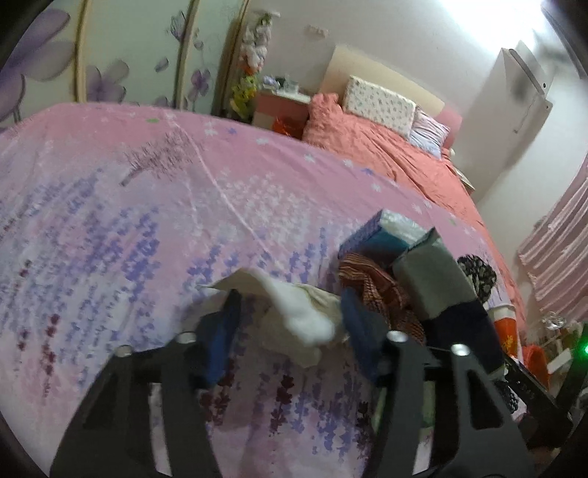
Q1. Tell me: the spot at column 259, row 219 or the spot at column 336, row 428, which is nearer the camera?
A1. The spot at column 336, row 428 is closer to the camera.

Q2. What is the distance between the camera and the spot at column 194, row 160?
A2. The depth is 22.7 cm.

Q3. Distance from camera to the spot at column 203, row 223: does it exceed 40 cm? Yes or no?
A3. no

